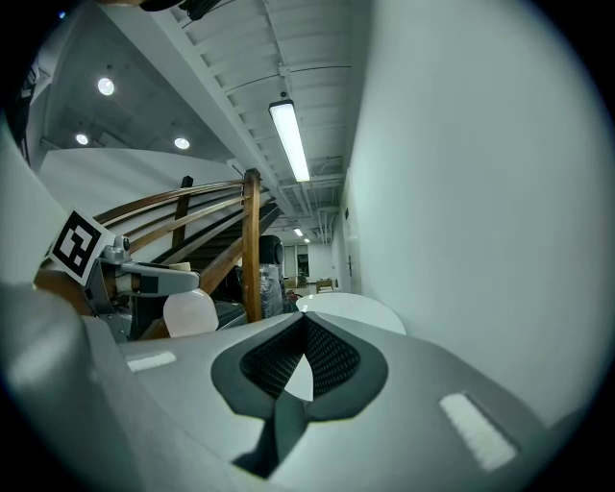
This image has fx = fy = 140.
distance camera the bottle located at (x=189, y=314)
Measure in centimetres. Depth: 13.4 centimetres.
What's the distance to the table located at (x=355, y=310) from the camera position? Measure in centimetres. 81.0 centimetres.
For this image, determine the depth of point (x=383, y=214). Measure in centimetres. Its depth is about 79.2 centimetres.
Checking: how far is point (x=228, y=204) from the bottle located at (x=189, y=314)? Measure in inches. Approximately 51.1 inches.
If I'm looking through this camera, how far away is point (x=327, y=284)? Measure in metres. Roughly 4.675 metres from the viewpoint.
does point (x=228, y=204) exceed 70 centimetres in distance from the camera yes
